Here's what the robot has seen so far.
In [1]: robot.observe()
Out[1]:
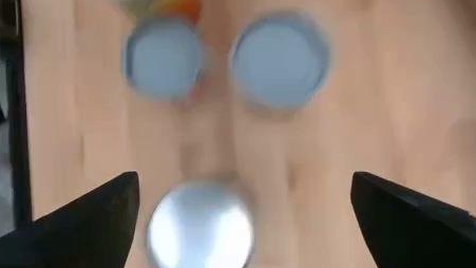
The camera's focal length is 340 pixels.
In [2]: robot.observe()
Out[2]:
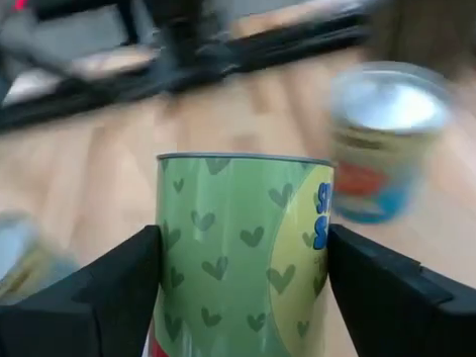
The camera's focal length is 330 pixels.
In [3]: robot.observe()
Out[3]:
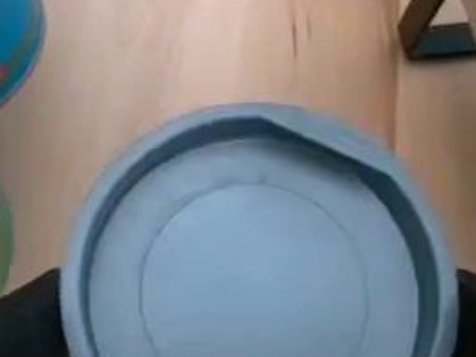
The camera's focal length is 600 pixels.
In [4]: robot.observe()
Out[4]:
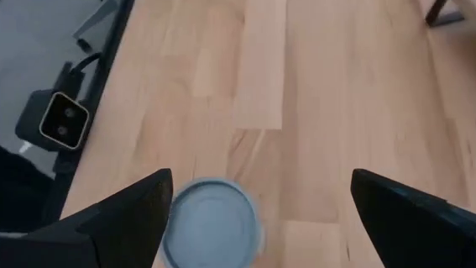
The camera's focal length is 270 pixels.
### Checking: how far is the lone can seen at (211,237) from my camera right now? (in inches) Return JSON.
{"result_in": 6.4}

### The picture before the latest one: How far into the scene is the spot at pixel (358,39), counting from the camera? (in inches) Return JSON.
{"result_in": 7.3}

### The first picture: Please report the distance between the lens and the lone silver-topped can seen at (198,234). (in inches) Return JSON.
{"result_in": 7.8}

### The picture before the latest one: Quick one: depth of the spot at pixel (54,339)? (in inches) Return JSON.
{"result_in": 3.6}

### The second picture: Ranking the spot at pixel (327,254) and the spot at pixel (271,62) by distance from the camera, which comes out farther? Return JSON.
{"result": "spot at pixel (271,62)"}

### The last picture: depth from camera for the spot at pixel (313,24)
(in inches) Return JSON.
{"result_in": 11.4}

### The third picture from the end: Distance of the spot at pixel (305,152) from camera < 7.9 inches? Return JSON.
{"result": false}

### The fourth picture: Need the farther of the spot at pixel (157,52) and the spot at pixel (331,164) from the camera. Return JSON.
{"result": "spot at pixel (157,52)"}

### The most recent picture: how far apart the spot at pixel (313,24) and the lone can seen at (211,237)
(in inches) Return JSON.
{"result_in": 9.5}

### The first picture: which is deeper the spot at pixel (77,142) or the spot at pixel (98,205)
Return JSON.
{"result": "spot at pixel (77,142)"}

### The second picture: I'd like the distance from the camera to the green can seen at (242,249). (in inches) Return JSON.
{"result_in": 3.4}

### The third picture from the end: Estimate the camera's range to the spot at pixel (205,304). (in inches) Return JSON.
{"result_in": 3.4}

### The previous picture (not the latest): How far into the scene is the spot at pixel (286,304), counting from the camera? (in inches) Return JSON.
{"result_in": 3.6}

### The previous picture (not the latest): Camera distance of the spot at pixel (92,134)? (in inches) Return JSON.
{"result_in": 6.5}

